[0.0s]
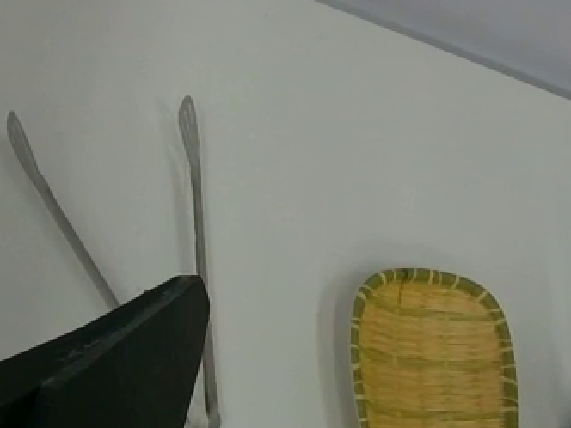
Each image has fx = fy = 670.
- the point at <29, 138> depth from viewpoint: 54.1 cm.
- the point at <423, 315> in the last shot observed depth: 60.0 cm.
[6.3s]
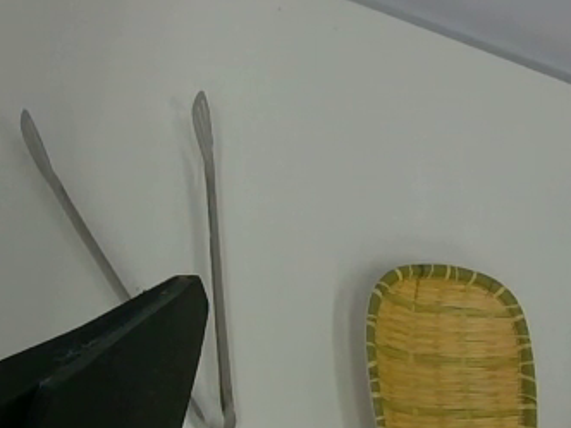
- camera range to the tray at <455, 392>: 57.0 cm.
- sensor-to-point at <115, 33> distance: 59.6 cm.
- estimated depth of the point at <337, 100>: 65.9 cm.
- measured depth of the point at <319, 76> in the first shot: 68.3 cm.
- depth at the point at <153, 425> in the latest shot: 12.5 cm.
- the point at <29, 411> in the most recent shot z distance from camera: 8.7 cm.
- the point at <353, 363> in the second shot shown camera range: 55.6 cm.
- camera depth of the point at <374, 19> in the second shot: 72.2 cm.
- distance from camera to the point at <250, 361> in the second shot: 52.6 cm.
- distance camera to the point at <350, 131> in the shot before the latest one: 66.9 cm.
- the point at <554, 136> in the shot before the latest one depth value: 79.9 cm.
